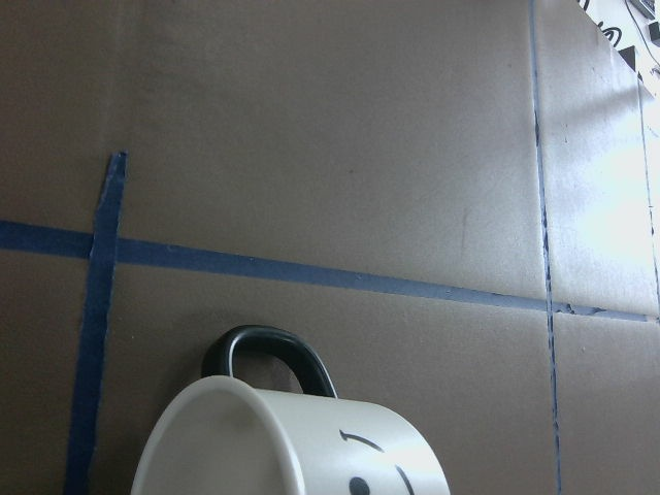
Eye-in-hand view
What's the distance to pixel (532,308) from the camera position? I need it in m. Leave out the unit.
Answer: 0.421
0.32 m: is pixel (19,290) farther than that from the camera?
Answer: nope
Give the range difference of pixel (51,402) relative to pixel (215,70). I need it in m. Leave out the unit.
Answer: -0.061
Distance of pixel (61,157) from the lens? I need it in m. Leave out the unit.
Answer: 0.176
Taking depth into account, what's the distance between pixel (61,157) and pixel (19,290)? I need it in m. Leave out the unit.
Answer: 0.050
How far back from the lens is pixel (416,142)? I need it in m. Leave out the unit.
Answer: 0.330
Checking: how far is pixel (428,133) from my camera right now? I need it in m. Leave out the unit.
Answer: 0.341
